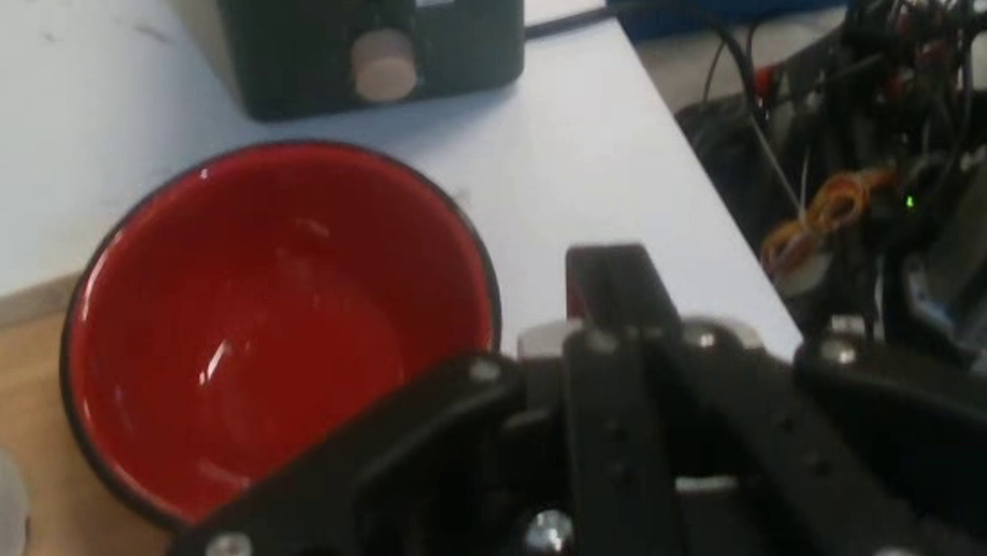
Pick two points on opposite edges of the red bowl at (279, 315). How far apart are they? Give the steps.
Physical size: about 15.2 cm
Edge pixels: (71, 415), (446, 198)
Size in the image = sqrt((446 - 71)^2 + (415 - 198)^2) = 433 px
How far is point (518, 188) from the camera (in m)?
0.489
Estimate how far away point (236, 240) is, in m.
0.439
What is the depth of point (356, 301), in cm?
44.4
